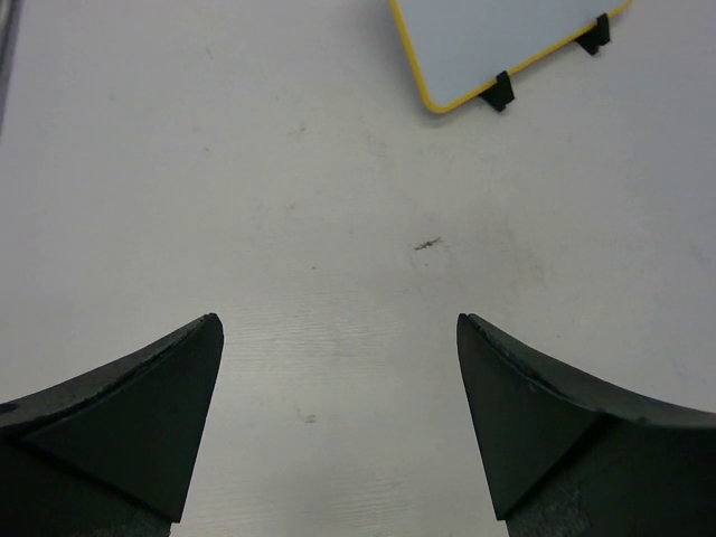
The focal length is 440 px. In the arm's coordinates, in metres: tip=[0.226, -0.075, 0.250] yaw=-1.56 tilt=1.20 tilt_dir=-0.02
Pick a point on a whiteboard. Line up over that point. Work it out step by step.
Whiteboard: at (461, 41)
Spot straight below the gripper: (328, 380)
Error right in the image ~ 0.115 m
Error up in the image ~ 0.313 m
Image right, in the arm's axes = (cos(yaw), sin(yaw)) = (cos(-1.56), sin(-1.56)) = (0.011, -1.000)
Image up, in the arm's axes = (-sin(yaw), cos(yaw)) = (1.000, 0.011)
Move = error right * image right + error up * image up = 0.115 * (0.011, -1.000) + 0.313 * (1.000, 0.011) = (0.314, -0.112) m
New position = tip + move = (0.226, -0.075) + (0.314, -0.112) = (0.540, -0.187) m
Length of the move = sqrt(0.314**2 + (-0.112)**2) = 0.333 m
Already lined up (within 0.02 m)? 0.333 >= 0.02, so no
